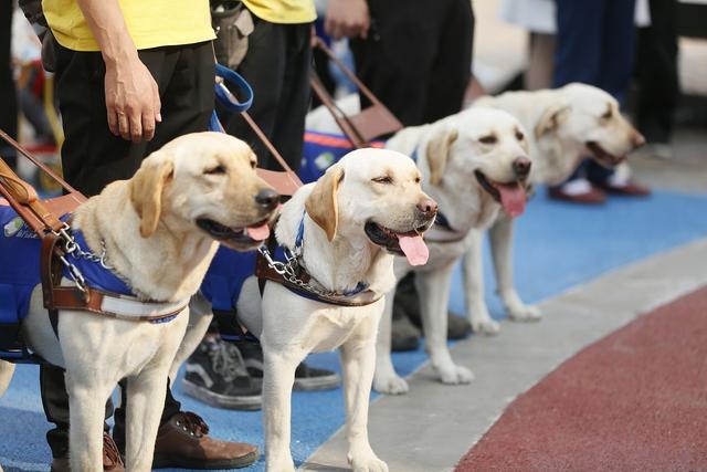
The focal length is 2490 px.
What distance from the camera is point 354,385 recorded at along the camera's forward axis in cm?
746

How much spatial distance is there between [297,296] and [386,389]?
2322mm

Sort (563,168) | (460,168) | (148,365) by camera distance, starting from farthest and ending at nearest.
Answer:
(563,168), (460,168), (148,365)

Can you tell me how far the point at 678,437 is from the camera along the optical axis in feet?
27.4

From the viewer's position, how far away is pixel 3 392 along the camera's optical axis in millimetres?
8023

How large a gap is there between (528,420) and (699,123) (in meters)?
14.9

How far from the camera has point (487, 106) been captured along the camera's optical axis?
37.6 feet

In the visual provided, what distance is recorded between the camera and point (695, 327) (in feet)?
36.9

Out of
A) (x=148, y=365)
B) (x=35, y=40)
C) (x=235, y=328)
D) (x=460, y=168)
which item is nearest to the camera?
(x=148, y=365)

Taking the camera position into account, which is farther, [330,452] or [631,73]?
[631,73]

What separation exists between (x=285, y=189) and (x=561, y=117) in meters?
4.12

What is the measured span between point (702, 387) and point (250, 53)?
7.53 ft

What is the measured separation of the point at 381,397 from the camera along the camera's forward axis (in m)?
9.30

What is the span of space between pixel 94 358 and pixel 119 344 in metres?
0.07

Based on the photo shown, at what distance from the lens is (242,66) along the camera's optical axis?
8.49m

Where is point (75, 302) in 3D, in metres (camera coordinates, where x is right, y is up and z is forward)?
(-0.68, -0.16, 6.13)

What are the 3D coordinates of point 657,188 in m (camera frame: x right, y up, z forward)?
(2.21, 0.35, 18.11)

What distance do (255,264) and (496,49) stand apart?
19203 millimetres

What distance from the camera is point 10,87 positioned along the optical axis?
507 inches

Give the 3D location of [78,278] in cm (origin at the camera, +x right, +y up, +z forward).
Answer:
(-68, -10, 616)

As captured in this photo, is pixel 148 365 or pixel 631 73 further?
pixel 631 73

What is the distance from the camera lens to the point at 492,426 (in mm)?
8656

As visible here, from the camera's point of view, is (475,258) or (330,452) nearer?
(330,452)
